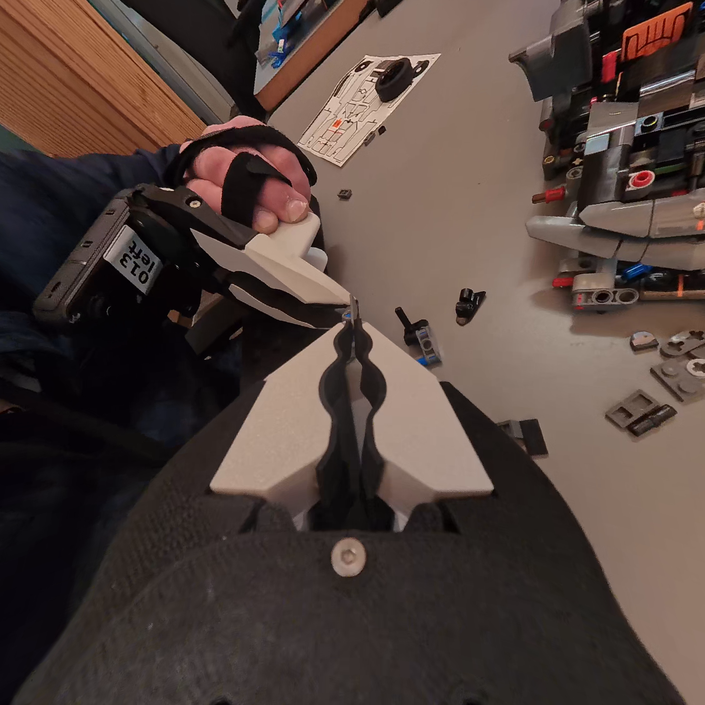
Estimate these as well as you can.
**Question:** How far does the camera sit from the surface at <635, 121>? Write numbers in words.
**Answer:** twelve centimetres

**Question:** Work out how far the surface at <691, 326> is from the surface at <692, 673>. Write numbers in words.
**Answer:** twelve centimetres

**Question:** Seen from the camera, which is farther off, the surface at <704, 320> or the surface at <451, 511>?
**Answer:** the surface at <704, 320>

